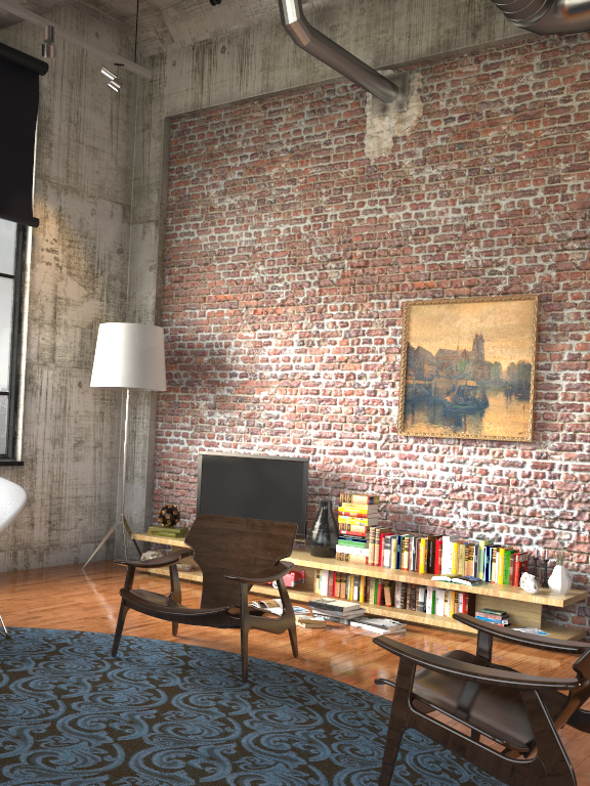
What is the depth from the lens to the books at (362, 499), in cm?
721.0
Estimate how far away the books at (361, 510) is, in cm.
719.8
